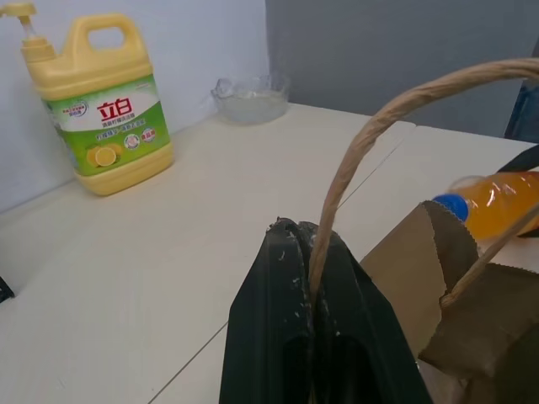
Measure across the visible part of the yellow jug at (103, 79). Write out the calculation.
Real size ≈ 14.5 cm
Edge pixels: (46, 106), (148, 58)
Apparent size = √((148 - 46)² + (106 - 58)²) = 113 px
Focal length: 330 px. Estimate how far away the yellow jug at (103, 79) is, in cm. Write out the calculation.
Depth = focal length · real size / apparent size = 330 · 14.5 / 113 = 42.3 cm
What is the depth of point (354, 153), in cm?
6.3
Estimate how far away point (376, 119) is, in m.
0.060
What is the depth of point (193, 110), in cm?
71.4
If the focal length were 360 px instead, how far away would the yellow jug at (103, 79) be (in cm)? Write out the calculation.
Depth = focal length · real size / apparent size = 360 · 14.5 / 113 = 46.2 cm
